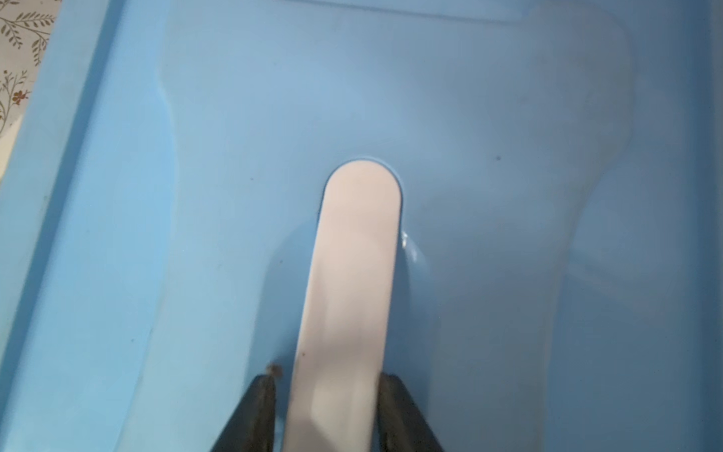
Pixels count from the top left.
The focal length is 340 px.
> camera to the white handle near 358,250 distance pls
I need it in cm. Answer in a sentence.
Along the camera's viewing axis, the white handle near 358,250 is 10.0 cm out.
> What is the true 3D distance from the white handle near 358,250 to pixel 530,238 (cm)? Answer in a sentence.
The real-world distance between the white handle near 358,250 and pixel 530,238 is approximately 5.1 cm.
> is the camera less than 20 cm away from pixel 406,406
Yep.
